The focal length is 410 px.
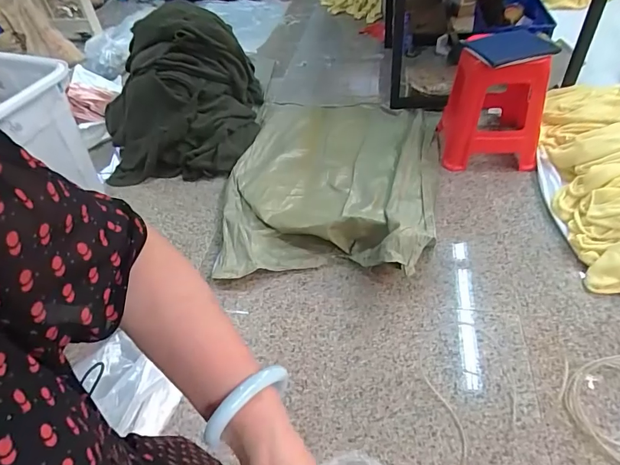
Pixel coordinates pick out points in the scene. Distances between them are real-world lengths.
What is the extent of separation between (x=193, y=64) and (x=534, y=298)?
6.219 ft

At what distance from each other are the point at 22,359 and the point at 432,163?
1978 millimetres

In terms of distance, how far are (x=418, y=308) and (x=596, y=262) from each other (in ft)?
2.10

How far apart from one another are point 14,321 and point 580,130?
2.27 metres

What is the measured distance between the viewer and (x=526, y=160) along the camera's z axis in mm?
1871

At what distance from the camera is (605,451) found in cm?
109.1

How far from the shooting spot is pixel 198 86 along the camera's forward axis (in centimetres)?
216.9

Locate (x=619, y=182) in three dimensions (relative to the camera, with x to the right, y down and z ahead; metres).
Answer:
(1.188, -0.194, 1.580)

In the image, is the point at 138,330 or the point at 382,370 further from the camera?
the point at 382,370

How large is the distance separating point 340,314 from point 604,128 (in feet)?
4.73

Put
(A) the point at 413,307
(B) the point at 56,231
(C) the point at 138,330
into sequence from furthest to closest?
(A) the point at 413,307
(C) the point at 138,330
(B) the point at 56,231

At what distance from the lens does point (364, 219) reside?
5.004 feet

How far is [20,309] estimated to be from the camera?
221mm

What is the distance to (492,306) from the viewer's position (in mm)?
1425

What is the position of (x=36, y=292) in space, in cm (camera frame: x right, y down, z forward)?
(-15.0, 3.3, 22.6)

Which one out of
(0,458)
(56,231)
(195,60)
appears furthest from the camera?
(195,60)

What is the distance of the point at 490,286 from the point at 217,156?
147.2cm

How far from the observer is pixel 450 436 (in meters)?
1.16

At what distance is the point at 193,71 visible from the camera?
211.6cm

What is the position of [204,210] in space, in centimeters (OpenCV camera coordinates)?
(-49.4, -10.3, 191.8)

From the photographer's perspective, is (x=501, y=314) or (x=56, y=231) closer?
(x=56, y=231)

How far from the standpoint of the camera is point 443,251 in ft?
5.33

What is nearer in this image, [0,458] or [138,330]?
[0,458]
